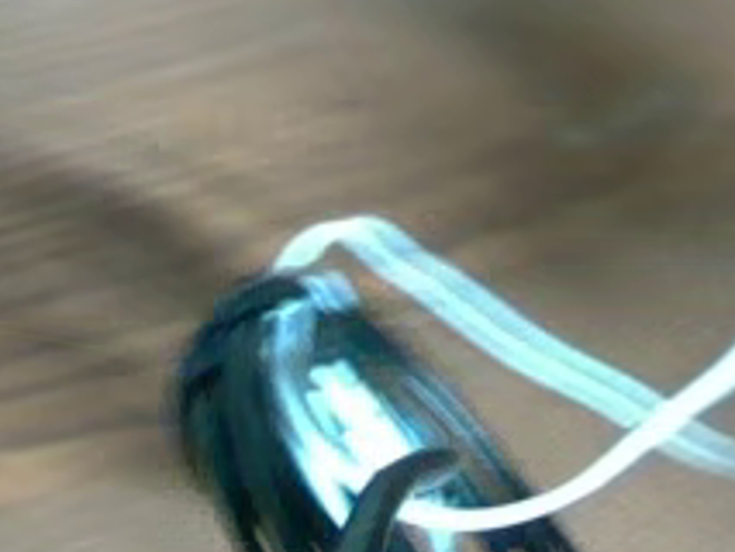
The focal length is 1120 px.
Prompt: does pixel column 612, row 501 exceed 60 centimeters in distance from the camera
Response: No

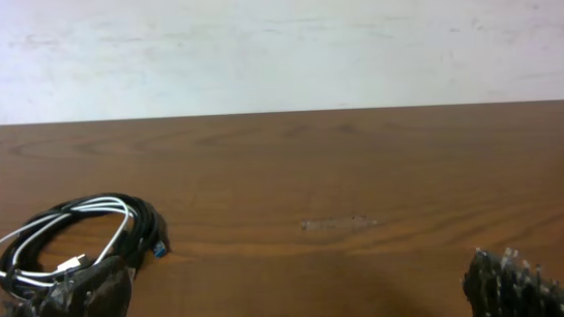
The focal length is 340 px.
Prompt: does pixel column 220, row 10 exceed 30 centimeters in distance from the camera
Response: Yes

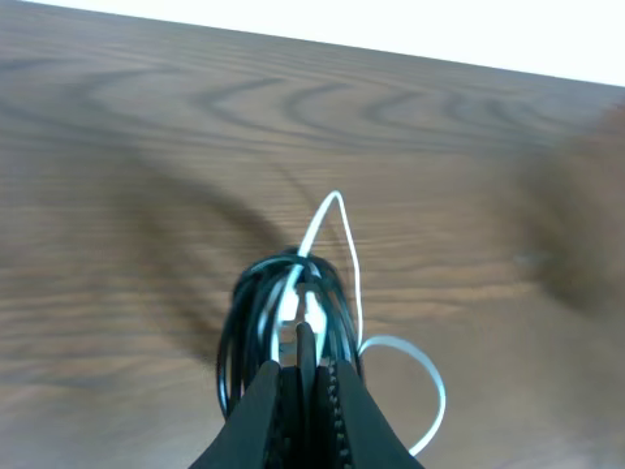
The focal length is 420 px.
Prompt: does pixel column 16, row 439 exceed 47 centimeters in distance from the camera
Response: No

